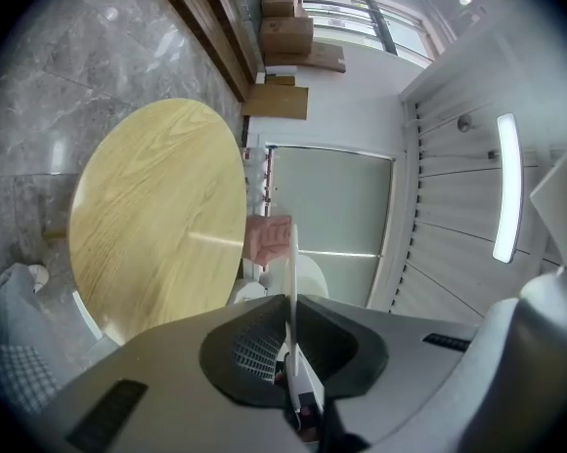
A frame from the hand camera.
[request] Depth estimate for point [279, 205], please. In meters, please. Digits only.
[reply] 2.31
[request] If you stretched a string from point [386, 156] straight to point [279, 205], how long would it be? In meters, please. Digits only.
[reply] 2.01
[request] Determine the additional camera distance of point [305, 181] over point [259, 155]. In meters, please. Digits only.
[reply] 0.37
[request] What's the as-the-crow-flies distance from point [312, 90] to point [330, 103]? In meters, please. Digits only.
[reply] 0.38
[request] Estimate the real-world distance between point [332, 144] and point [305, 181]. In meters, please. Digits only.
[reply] 0.71
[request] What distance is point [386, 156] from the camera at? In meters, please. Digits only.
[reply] 2.02
